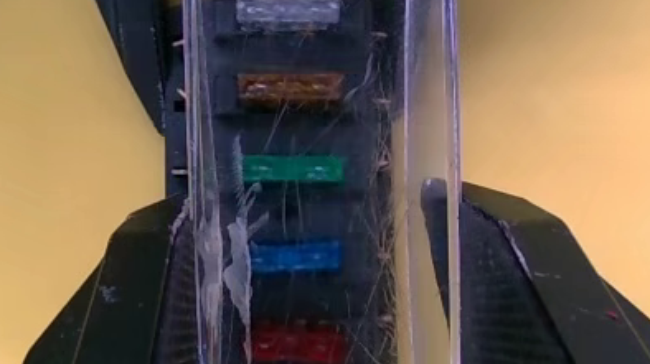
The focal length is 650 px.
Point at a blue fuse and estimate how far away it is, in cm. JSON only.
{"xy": [312, 256], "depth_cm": 10.5}
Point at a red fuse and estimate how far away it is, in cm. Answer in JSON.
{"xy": [276, 343], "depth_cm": 11.2}
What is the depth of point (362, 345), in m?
0.112
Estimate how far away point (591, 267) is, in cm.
6.9
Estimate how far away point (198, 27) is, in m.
0.100
